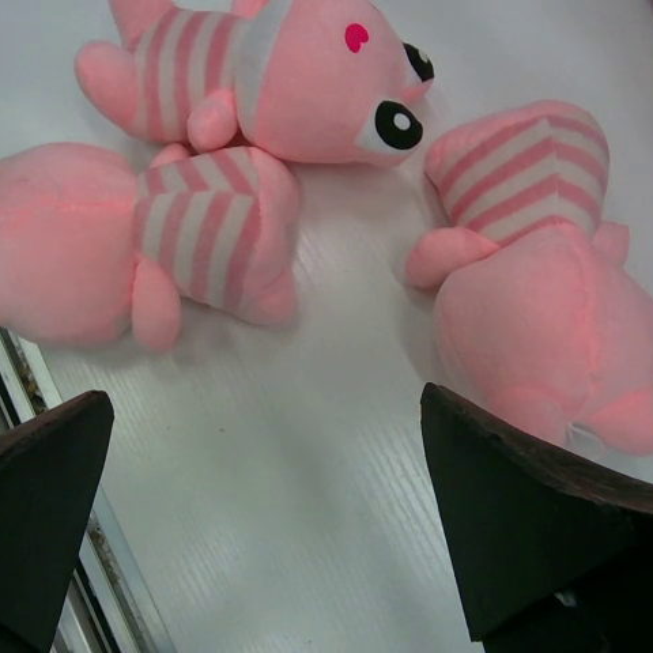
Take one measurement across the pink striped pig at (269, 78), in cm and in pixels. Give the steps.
Physical size ≈ 20.2 cm
Endpoints: (76, 72), (428, 84)
Size in the image = √((428 - 76)² + (84 - 72)²) = 352 px
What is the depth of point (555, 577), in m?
0.08
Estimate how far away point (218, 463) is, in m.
0.31
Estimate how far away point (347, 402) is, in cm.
31.6
